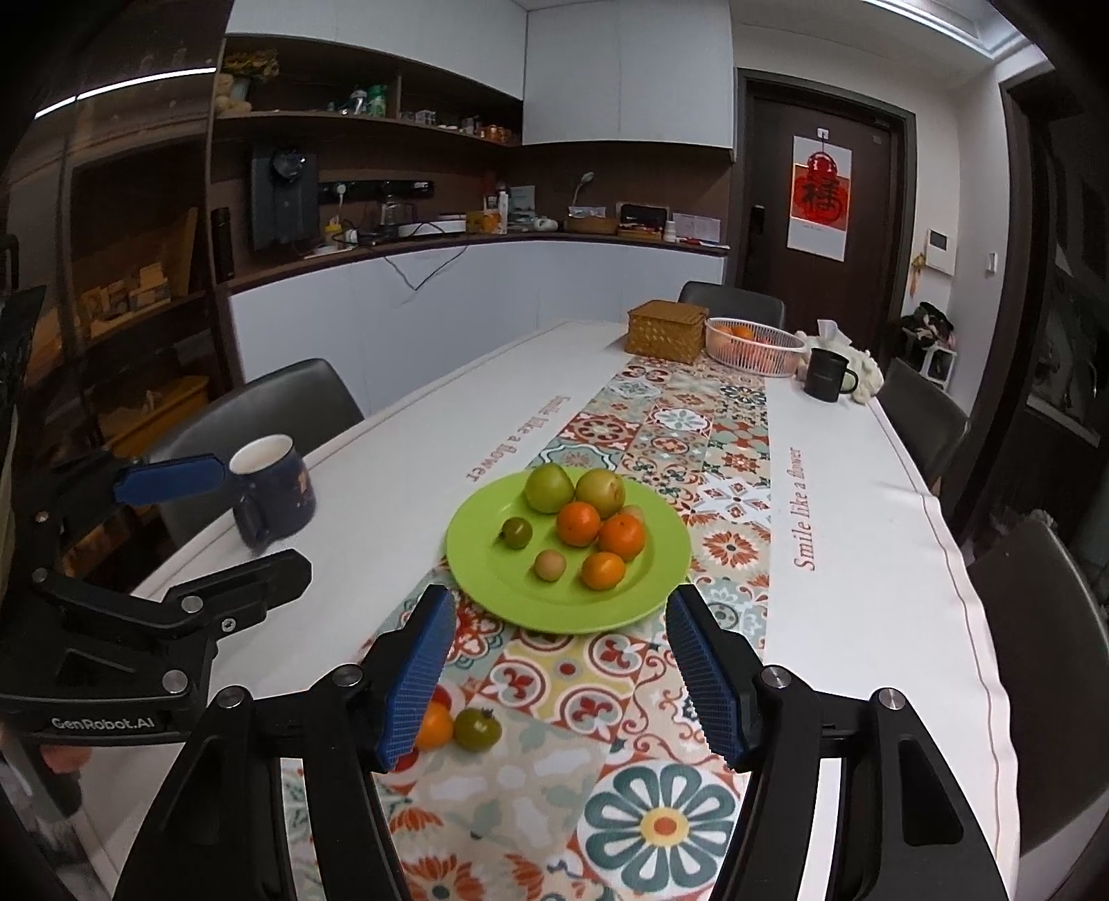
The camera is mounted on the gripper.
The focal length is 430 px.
> A laser rangefinder at the camera fires one pulse that strikes both the green tomato at <479, 730> and the dark mug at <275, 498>. Does the reflection off the green tomato at <479, 730> come back later?
A: yes
B: no
B: no
> If the wrist camera were rolled a half turn about its viewing axis before the shot, which side of the dark mug would the orange tomato at <579, 520> appear on, left or right?
A: right
B: left
B: left
> If a sorter got both items wrong, which would it have put in the 'large' bin: the green tomato at <479, 730> or the dark mug?
A: the green tomato
B: the dark mug
A: the green tomato
> In a horizontally flipped, selfie-style version of this photo, is the dark mug on the right or left?
A: right
B: left
A: right
> Suppose the image is a map with north at the bottom. Is the green tomato at <479, 730> north of the dark mug?
A: yes
B: no
A: yes
> Would a line sliding down from the top of the photo reach the dark mug before the green tomato at <479, 730>?
A: yes
B: no
A: yes
